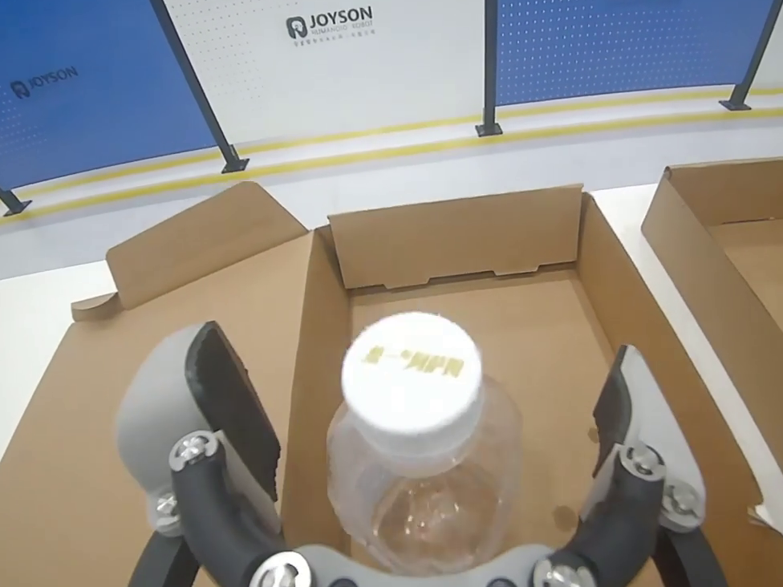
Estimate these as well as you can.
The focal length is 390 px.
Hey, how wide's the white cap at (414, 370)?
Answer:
The white cap at (414, 370): about 2.7 cm.
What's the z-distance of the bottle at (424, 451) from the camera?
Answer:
About 7.8 cm from the camera.
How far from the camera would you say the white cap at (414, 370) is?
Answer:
Close to 7.9 cm.
